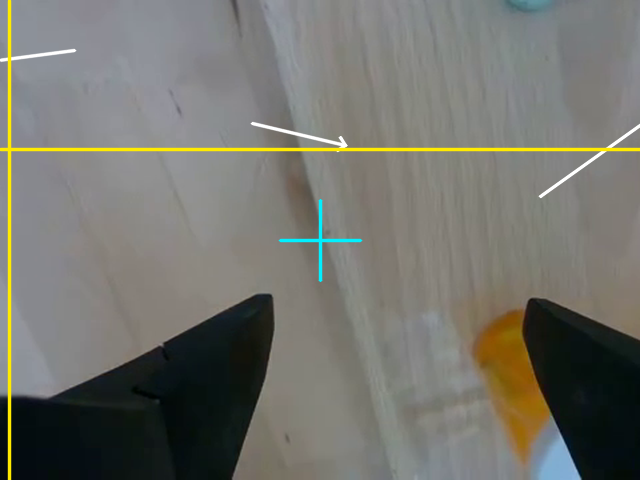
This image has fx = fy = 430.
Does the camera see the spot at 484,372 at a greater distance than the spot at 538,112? yes
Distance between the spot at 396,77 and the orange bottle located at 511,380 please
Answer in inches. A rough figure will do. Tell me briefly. Roughly 5 inches in a straight line.
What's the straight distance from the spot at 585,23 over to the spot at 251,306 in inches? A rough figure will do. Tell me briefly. Around 5 inches, point to point.
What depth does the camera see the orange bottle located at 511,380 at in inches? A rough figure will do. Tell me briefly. Approximately 6 inches.
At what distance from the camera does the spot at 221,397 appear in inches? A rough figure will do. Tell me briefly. Depth: 3 inches.
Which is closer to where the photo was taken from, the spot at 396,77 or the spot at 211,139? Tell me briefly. Closer: the spot at 396,77
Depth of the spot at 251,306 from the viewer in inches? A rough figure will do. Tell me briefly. About 4 inches from the camera.
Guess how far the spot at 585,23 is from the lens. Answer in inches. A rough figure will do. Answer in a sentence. Its depth is about 5 inches.
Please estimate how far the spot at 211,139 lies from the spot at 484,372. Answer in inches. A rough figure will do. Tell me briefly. Around 6 inches.
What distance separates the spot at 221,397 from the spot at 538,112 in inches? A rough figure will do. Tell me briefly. Somewhere around 5 inches.
